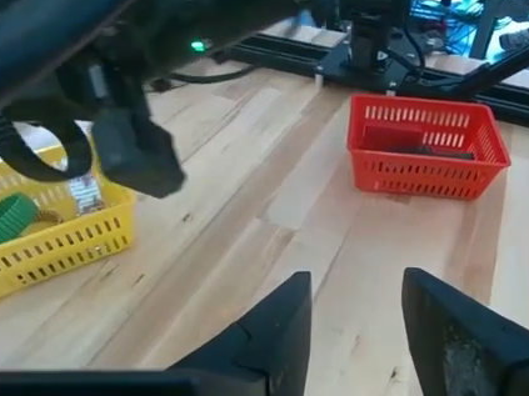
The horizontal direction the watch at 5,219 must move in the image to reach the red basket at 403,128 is right.
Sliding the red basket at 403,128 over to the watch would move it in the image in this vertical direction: down.
